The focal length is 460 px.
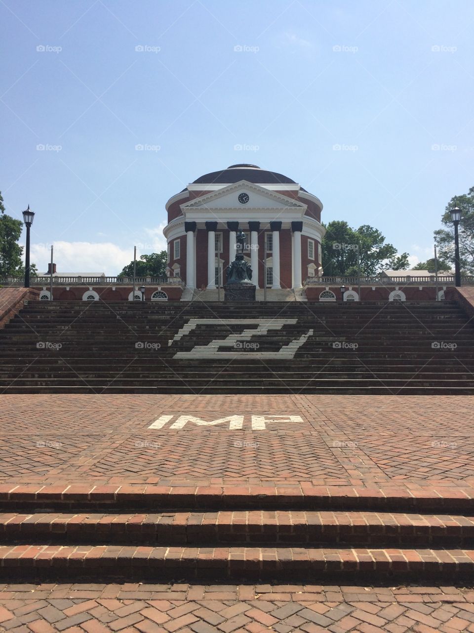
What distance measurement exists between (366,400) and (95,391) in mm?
7714

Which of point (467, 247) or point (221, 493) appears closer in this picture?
point (221, 493)

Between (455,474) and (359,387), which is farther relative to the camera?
(359,387)

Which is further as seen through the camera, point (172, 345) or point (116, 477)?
point (172, 345)

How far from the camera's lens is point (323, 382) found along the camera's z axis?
1398cm

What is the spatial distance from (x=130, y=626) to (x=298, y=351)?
44.0 feet

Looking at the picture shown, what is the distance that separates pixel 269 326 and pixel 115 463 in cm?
1389

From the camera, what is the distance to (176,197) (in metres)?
60.0

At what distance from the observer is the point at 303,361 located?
1543 cm

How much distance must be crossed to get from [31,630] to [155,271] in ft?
252

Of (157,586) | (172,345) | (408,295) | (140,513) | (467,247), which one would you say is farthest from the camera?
(467,247)

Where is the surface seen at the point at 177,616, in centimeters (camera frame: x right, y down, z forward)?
(-44, 220, 339)

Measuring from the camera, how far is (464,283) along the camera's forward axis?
31.1 meters

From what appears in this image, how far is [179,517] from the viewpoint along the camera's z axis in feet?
15.1

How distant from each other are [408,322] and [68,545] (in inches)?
682

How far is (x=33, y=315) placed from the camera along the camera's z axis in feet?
64.7

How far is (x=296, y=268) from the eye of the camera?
5019cm

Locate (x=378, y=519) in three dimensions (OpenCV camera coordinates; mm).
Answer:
(1401, 1996, 4547)

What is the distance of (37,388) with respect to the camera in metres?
13.7

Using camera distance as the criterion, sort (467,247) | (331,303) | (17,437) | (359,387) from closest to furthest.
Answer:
(17,437) → (359,387) → (331,303) → (467,247)

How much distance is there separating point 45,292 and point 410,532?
147ft

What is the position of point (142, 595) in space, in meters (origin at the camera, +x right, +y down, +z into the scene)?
(-0.76, 2.24, 3.71)

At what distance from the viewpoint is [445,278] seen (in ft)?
142
